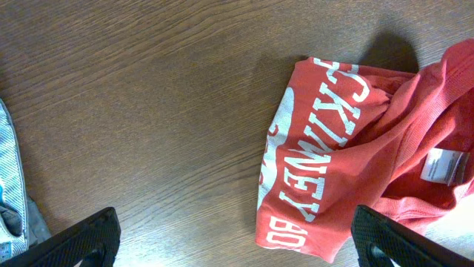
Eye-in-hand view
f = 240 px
I need to center on the red fabric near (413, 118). Shift left or right?
A) right
B) left
A
Could you estimate how far the red fabric is from the camera?
A) 211 millimeters
B) 328 millimeters
A
